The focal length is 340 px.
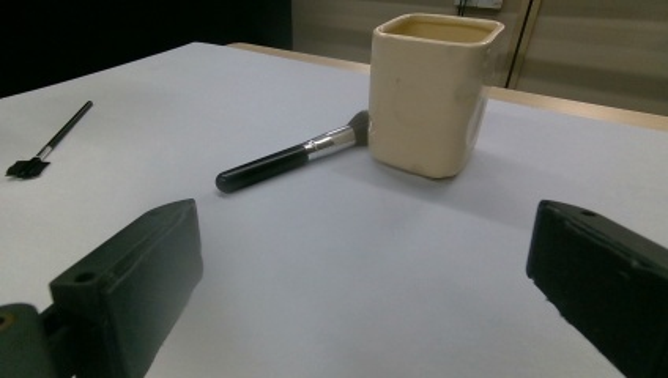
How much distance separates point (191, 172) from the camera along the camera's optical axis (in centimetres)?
30.1

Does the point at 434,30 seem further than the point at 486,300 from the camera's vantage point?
Yes

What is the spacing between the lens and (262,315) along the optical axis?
0.616ft

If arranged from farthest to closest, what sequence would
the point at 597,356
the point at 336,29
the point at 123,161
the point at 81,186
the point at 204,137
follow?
the point at 336,29, the point at 204,137, the point at 123,161, the point at 81,186, the point at 597,356

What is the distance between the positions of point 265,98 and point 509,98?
0.324 metres

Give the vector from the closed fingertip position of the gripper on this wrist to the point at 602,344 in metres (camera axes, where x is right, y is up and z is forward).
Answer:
(0.047, -0.026, -0.042)

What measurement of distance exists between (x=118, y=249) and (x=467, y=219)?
0.736 ft

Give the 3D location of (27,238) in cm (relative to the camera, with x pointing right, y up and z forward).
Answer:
(-21.6, -3.6, 24.0)

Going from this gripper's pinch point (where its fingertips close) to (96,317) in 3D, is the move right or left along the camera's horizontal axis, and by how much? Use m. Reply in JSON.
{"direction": "left", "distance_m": 0.048}

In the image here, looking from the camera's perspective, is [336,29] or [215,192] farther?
[336,29]

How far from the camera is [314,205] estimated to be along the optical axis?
0.854ft

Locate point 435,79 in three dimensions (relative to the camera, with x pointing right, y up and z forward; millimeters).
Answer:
(69, 73, 229)

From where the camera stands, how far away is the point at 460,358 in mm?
166

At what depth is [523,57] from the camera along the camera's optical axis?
1.320 meters

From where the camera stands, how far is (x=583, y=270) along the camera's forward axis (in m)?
0.073

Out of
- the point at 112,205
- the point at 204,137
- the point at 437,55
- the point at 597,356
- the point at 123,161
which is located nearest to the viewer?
the point at 597,356

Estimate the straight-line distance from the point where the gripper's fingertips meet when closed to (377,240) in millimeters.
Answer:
123

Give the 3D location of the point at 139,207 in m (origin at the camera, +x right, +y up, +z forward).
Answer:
(-0.151, -0.015, 0.265)

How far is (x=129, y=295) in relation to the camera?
0.061 metres

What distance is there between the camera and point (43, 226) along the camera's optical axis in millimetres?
250

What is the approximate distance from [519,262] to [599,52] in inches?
54.23

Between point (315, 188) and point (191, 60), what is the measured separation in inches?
16.52

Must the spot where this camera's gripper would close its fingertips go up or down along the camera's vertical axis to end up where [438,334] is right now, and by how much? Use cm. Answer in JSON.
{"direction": "down", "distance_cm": 6.9}

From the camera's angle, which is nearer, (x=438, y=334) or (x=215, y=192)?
(x=438, y=334)

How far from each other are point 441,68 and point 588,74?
137.4 centimetres

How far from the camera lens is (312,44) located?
1755mm
